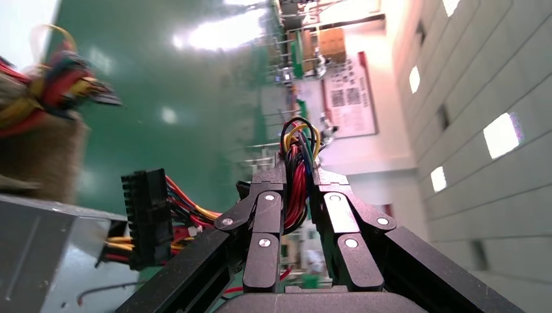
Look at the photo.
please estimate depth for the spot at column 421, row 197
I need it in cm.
810.0 cm
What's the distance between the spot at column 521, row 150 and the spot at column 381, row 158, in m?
4.744 m
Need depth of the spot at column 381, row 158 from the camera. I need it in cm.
859.3 cm
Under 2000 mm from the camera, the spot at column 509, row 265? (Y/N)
N
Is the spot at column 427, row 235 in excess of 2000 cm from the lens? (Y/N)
N
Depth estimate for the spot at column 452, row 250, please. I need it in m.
6.360 m
